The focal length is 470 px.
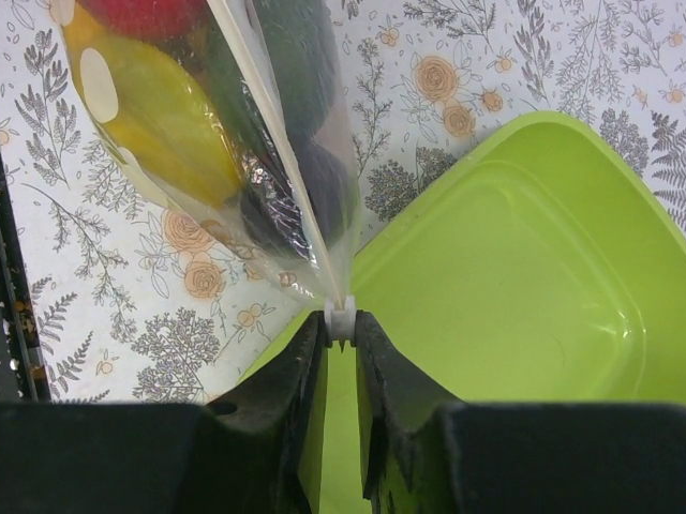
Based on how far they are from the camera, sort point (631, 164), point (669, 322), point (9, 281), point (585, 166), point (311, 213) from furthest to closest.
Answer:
point (631, 164)
point (669, 322)
point (585, 166)
point (9, 281)
point (311, 213)

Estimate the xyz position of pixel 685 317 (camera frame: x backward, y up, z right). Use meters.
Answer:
(-0.378, -0.050, 0.283)

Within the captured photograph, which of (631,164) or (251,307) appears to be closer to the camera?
(251,307)

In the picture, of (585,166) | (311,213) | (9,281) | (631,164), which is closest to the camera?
(311,213)

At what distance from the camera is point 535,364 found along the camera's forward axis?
1.321 feet

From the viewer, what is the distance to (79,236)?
1.066ft

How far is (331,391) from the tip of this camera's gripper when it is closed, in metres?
0.228

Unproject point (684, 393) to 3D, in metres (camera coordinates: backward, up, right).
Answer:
(-0.368, -0.110, 0.275)

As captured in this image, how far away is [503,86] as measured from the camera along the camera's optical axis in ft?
1.351

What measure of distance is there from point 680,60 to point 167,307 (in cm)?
53.8

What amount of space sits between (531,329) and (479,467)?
1.336 feet

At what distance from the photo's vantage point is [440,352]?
15.07 inches

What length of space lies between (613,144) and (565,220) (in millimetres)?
100

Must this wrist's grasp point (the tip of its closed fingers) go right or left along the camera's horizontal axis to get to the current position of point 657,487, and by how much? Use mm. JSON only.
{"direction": "right", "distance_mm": 21}

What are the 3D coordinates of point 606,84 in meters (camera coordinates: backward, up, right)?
(-0.439, 0.165, 0.251)

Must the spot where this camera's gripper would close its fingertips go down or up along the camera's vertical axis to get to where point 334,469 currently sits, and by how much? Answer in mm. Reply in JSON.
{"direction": "down", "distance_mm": 145}

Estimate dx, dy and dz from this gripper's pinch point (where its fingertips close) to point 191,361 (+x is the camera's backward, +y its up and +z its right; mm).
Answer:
(-189, -57, -111)

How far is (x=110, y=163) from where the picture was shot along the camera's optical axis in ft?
1.091

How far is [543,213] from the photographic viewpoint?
0.410m

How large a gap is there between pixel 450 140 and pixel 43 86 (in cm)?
31.2

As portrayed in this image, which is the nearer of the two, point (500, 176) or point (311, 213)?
point (311, 213)

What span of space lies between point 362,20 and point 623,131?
0.270 m

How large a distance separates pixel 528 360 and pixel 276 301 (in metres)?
0.226

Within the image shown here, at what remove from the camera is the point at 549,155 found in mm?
365

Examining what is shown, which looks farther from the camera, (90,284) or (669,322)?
(669,322)

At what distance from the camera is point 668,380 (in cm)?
38.4

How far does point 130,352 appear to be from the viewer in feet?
1.078
